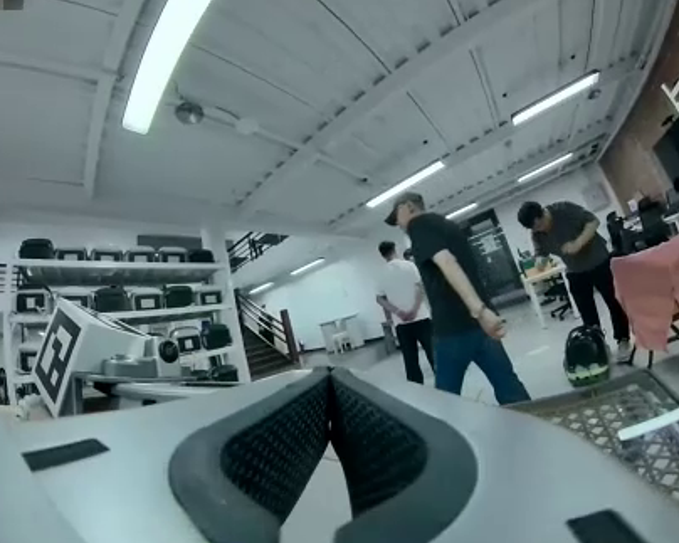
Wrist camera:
How far is the spot at pixel 325,179 from where the picture was taken, in cm?
335
the spot at pixel 414,326 further than 110 centimetres from cam
yes
Which sits closer to the camera, the spot at pixel 237,46 or the spot at pixel 305,147, in this frame?
spot at pixel 237,46
Tell me how far into the scene the spot at pixel 320,340 sits, measured from the camera. Report lengths in cm.
529
which of the spot at pixel 429,152 and the spot at pixel 257,158 does the camera see from farther away
spot at pixel 429,152
How distant is the spot at pixel 414,326 from the spot at pixel 429,152, in cm?
249
